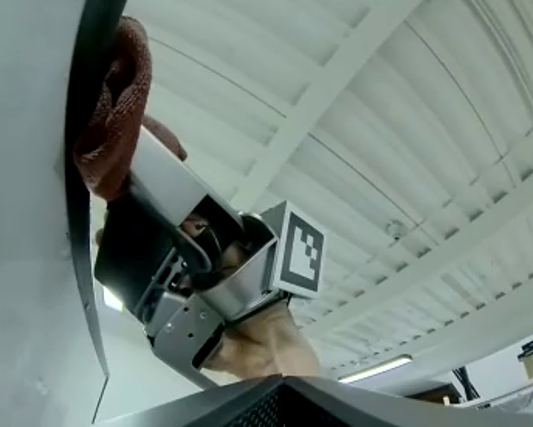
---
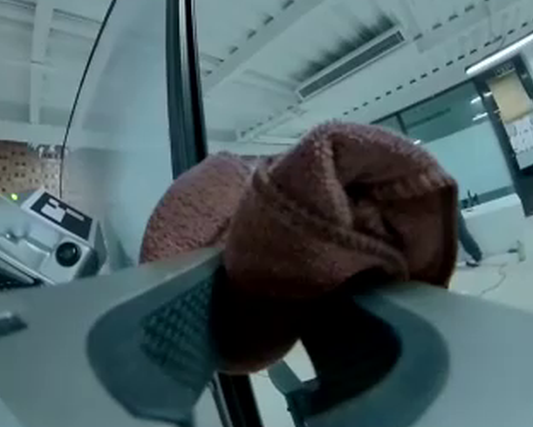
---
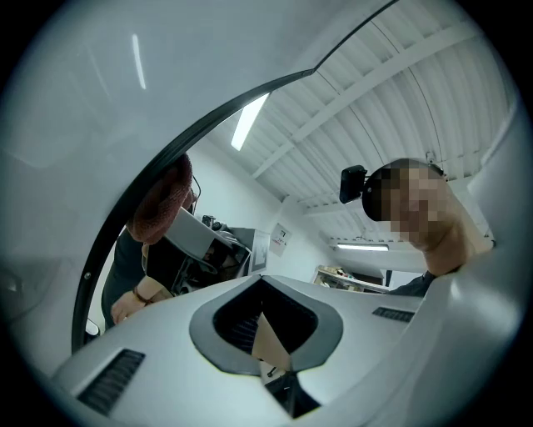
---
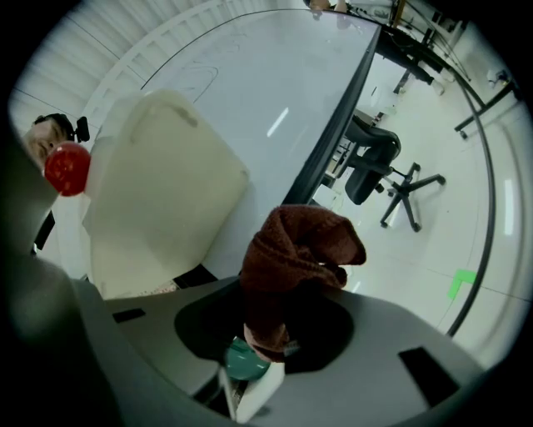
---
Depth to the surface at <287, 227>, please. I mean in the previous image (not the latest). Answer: 269.0 cm.
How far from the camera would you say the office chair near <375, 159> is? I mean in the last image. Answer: 56.5 cm.
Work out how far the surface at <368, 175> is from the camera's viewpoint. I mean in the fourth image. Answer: 67.0 cm.
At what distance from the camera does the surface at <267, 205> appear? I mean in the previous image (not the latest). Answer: 268.7 cm.
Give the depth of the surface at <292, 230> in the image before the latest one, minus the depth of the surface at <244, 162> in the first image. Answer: 140.0 cm.
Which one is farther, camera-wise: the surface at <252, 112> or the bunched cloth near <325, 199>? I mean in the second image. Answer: The surface at <252, 112>.
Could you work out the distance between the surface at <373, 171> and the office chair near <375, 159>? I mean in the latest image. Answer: 10.7 cm.
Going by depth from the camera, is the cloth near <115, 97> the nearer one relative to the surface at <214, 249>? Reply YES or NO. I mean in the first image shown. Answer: YES.
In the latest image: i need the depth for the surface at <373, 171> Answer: 64.4 cm.
